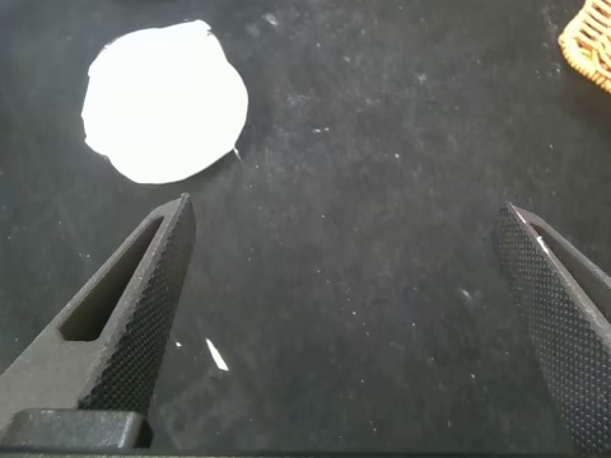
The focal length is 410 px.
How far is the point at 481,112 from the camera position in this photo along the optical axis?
248 mm

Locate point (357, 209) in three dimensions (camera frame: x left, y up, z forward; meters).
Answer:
(-0.030, 0.012, 0.243)

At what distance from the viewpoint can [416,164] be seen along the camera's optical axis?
24.5 centimetres

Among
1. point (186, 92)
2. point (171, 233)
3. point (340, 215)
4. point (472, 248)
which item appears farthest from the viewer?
point (186, 92)

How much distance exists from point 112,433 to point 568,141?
0.259m

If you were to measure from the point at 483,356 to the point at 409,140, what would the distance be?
129 mm

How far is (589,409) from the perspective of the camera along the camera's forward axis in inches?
3.12

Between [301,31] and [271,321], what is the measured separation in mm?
205

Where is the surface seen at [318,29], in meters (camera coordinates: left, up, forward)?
(-0.010, 0.142, 0.294)

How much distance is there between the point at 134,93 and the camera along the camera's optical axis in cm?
29.9

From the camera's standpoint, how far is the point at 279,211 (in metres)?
0.251

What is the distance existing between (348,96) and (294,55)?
5.3cm

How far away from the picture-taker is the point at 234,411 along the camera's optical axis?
218 mm

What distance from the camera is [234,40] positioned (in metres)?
0.305

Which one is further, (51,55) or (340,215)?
(51,55)

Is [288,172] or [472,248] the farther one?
[288,172]

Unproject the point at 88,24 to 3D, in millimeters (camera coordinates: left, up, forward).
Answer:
(175, 165, 336)

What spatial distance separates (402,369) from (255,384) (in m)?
0.078

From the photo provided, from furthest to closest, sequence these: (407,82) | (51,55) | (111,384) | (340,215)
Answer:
(51,55)
(407,82)
(340,215)
(111,384)

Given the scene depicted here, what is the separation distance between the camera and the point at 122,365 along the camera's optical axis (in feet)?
0.262

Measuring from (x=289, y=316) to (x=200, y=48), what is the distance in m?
0.203

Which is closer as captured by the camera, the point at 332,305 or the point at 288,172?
the point at 332,305

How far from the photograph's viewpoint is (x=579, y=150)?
0.228 meters
